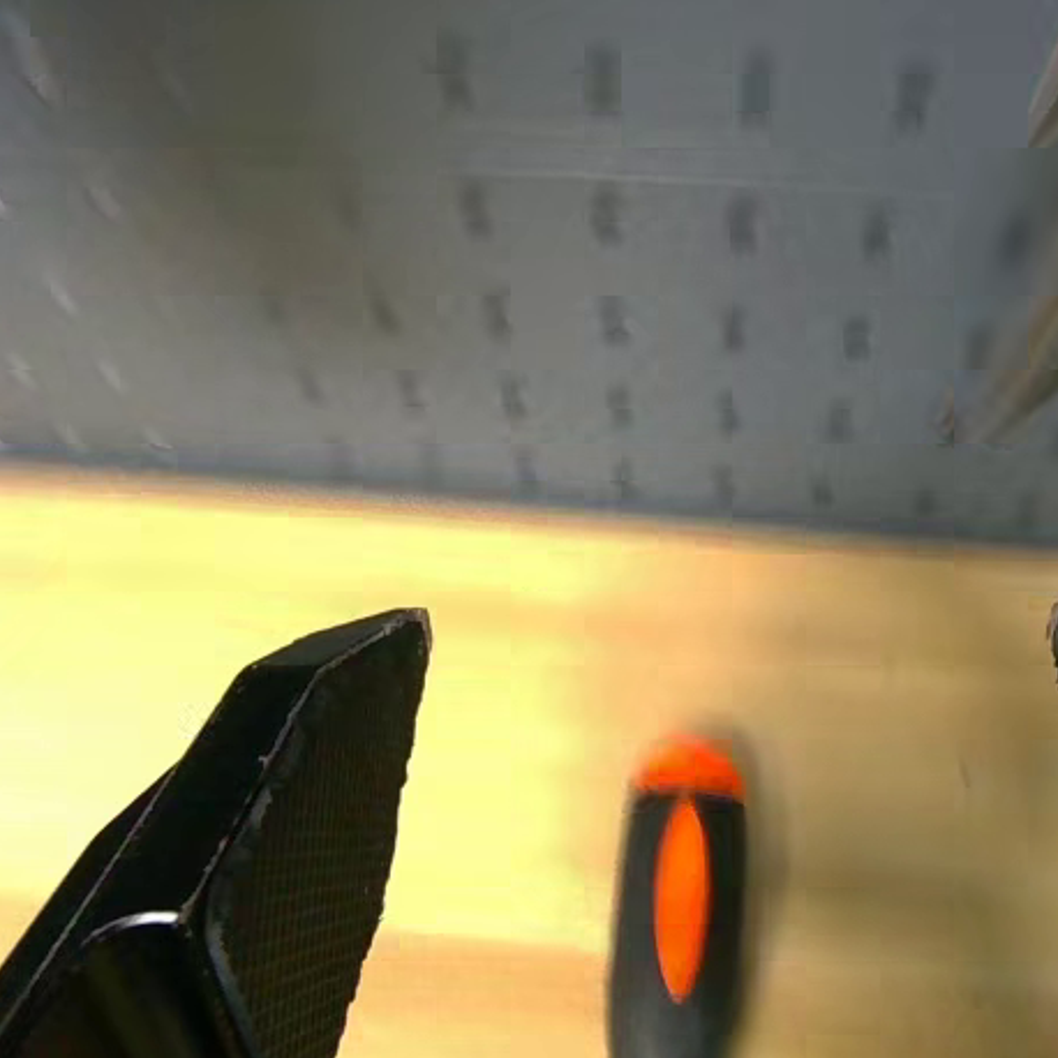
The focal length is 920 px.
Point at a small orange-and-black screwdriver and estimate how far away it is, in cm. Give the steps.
Location: (675, 975)
Opposite edges: (615, 922), (742, 926)
Apparent size = √((742 − 615)² + (926 − 922)²) = 127 px
Actual size ≈ 2.4 cm
Depth = focal length × actual size ÷ apparent size = 920 × 2.4 ÷ 127 = 17.4 cm
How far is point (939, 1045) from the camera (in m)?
0.166
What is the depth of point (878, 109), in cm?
15.5
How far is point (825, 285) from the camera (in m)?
0.186
